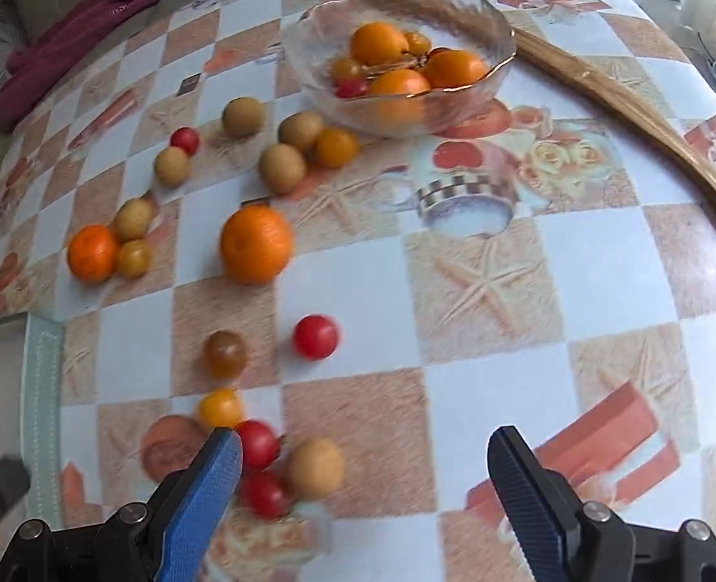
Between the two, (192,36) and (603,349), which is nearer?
(603,349)

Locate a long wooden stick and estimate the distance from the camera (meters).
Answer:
[660, 139], 0.162 meters

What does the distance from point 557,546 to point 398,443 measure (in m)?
0.102

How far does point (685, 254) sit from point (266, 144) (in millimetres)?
248

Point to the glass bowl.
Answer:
[475,12]

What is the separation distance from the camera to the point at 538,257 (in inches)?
6.63

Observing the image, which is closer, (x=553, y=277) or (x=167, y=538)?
(x=167, y=538)

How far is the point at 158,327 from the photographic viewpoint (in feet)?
0.662

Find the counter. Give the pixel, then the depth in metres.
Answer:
[501, 292], 0.167 metres

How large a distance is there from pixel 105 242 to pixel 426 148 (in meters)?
0.200

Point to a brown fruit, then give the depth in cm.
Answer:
[316,468], 13.8 cm

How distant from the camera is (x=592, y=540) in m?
0.055

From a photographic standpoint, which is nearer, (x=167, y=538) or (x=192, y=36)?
(x=167, y=538)

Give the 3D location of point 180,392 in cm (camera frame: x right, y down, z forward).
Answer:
(-9.4, 5.1, 18.6)

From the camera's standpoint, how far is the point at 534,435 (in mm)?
143

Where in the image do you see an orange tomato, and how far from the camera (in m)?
(336,147), 0.196 m

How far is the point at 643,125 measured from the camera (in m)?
0.167

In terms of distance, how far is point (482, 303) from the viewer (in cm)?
16.7

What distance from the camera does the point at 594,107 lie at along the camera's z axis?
0.622ft

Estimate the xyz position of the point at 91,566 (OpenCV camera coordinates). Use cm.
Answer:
(-5.6, 5.4, 5.1)

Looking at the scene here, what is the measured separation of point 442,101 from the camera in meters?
0.159

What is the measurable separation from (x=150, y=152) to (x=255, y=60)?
0.108 meters
